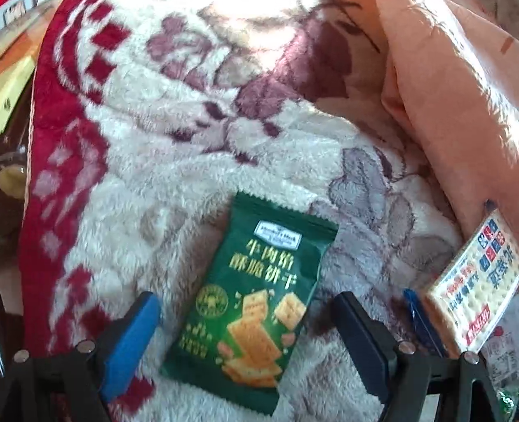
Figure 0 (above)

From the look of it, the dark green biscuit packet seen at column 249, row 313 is 9.9 cm from the camera.
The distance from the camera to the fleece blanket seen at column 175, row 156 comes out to 14.9 cm.
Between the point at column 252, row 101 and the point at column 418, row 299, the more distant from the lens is the point at column 252, row 101.
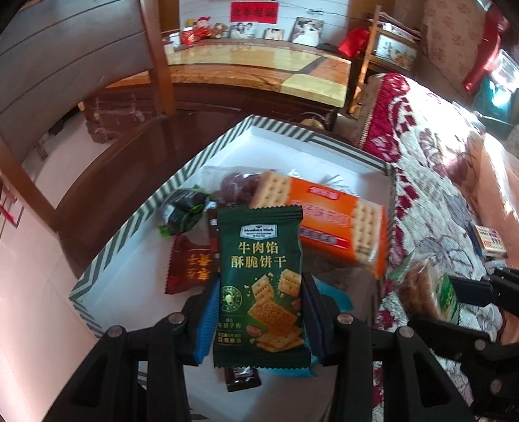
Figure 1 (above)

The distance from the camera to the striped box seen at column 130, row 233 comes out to 17.7 cm.
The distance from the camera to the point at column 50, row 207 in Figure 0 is 13.0 cm.
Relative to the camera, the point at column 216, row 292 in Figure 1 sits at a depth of 10.1 cm.
